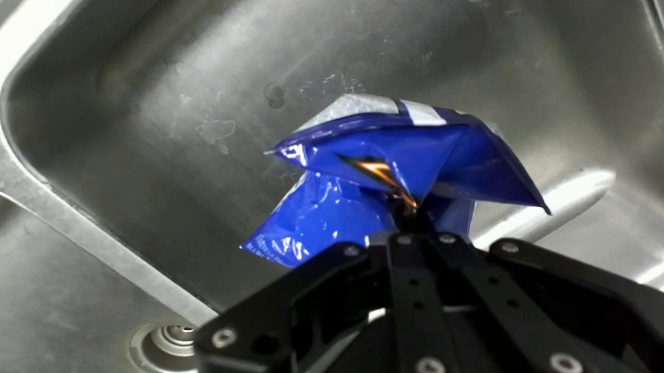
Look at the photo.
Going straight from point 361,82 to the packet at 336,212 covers 22 cm.
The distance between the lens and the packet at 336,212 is 17 cm.
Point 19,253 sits 39 cm from the camera.
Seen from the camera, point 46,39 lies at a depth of 21 cm.
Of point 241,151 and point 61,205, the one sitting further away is point 241,151.
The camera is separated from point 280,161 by 38 cm.
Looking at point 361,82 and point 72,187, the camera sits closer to point 72,187.
